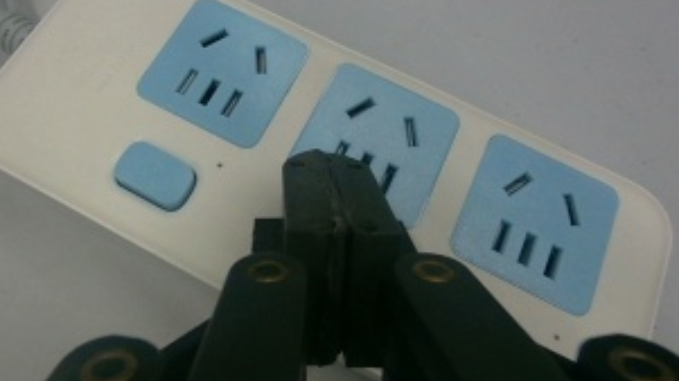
1. How far should the jaws open to grab the blue switch?
12 millimeters
2. Estimate the actual length of the blue switch.
19 millimeters
3. What's the distance to the power strip from the camera position?
123 millimeters
